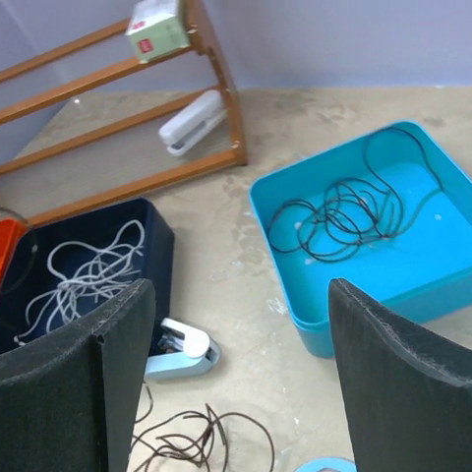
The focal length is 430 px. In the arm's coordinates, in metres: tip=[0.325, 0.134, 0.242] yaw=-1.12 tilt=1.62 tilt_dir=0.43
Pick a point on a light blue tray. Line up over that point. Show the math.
Light blue tray: pixel (452, 230)
Spot straight below the gripper: (347, 461)
Gap right in the picture ≈ 0.129 m
Gap up in the picture ≈ 0.185 m
Picture right, in the arm's axes = (cos(yaw), sin(yaw)) = (cos(-1.12), sin(-1.12)) = (0.436, -0.900)
Picture up, in the arm's axes = (-sin(yaw), cos(yaw)) = (0.900, 0.436)
Move = gap right · picture right + gap up · picture up = 0.129 · (0.436, -0.900) + 0.185 · (0.900, 0.436) = (0.223, -0.035) m
New position = tip + move = (0.325, 0.134) + (0.223, -0.035) = (0.548, 0.099) m
Distance to move = √(0.223² + (-0.035)²) = 0.226 m
Lined up to begin with (within 0.02 m)? 0.226 ≥ 0.02, so no
